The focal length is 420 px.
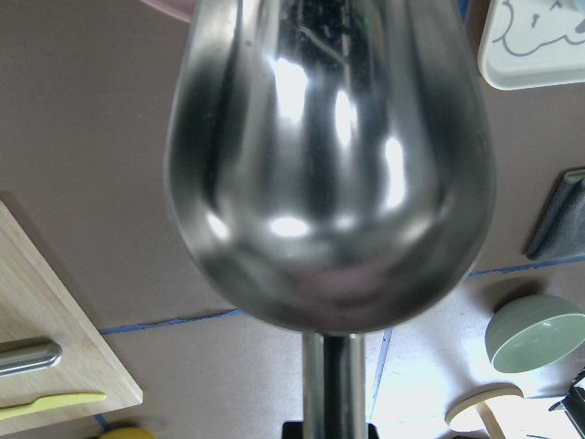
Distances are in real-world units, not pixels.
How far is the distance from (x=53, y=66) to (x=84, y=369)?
1.104 feet

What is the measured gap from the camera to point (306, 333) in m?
0.110

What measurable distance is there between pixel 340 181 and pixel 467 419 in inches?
33.21

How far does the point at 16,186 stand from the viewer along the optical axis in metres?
0.322

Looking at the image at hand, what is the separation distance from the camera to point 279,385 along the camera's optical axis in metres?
0.599

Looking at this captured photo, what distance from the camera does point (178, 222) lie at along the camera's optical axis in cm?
11.6

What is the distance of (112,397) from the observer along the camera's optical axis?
1.678 ft

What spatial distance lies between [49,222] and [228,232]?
305mm

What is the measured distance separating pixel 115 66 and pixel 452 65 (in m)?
0.240

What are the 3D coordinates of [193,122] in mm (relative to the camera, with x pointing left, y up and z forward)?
(25, 24, 107)

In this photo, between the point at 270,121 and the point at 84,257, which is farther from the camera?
the point at 84,257

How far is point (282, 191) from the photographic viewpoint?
0.099 m

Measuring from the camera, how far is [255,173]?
0.328 ft

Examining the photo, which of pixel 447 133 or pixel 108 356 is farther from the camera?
pixel 108 356

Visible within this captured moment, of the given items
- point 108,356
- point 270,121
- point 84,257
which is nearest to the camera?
point 270,121

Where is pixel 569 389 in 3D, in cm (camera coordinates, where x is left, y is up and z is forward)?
(-53.3, -33.0, 81.1)

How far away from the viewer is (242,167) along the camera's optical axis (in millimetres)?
101

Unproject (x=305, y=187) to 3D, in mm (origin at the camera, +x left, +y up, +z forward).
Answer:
(-3, 7, 98)

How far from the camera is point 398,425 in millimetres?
777

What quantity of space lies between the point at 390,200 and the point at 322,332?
3.7 cm

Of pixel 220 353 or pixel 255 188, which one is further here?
pixel 220 353

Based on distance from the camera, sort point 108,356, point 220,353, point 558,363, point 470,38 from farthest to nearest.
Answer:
point 558,363, point 220,353, point 108,356, point 470,38

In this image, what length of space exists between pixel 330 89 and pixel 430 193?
3.6cm
